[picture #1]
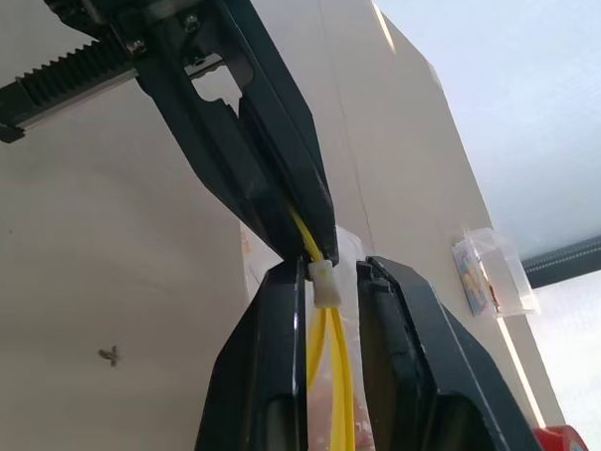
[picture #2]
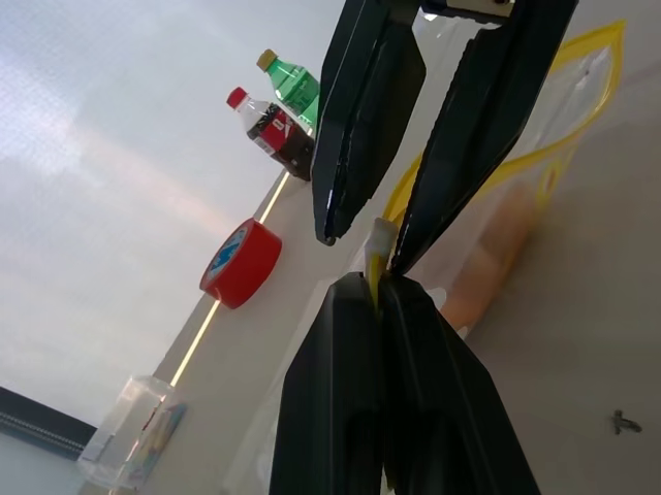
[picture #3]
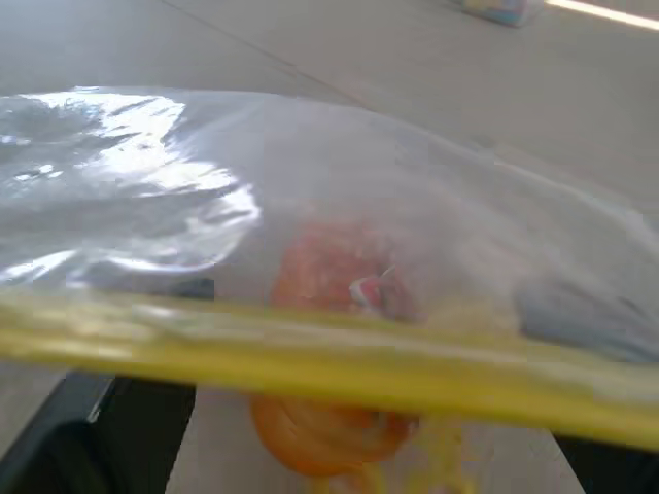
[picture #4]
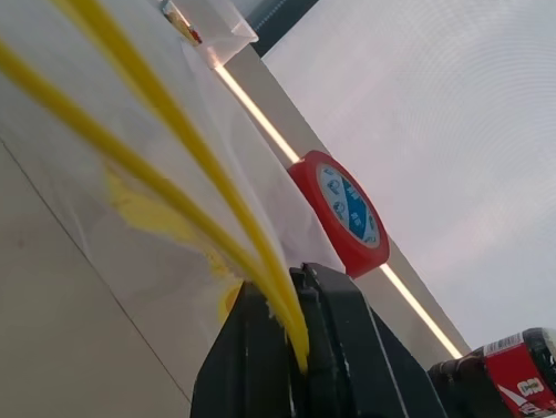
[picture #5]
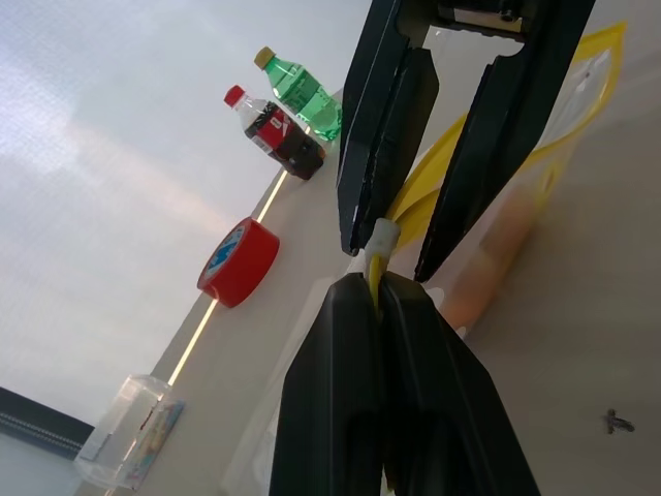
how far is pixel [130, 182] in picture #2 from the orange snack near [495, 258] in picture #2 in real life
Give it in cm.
They're about 78.4cm apart.
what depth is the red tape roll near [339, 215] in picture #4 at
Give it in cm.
About 34.5cm.
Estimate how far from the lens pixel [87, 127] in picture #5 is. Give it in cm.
The camera is 76.3cm from pixel [87, 127] in picture #5.
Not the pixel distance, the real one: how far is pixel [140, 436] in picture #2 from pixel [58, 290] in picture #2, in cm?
I'd say 43.6cm.
